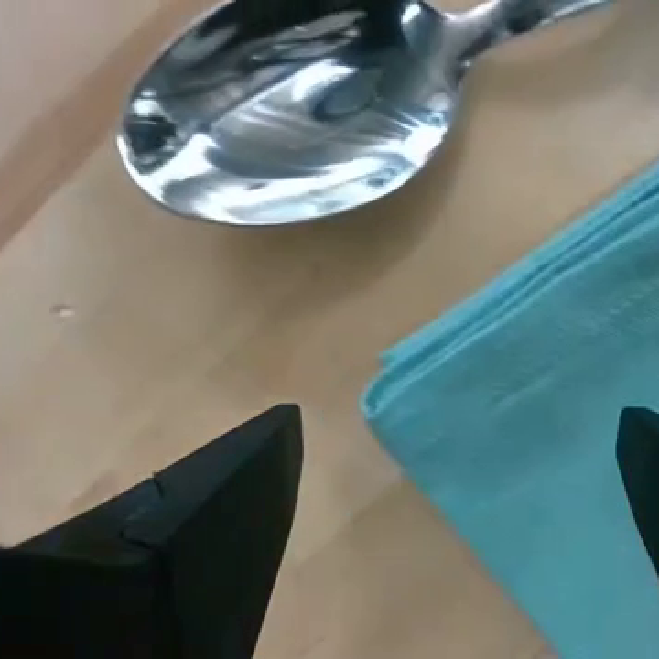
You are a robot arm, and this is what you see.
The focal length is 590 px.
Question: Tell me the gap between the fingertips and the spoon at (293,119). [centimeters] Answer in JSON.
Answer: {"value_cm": 6.3}

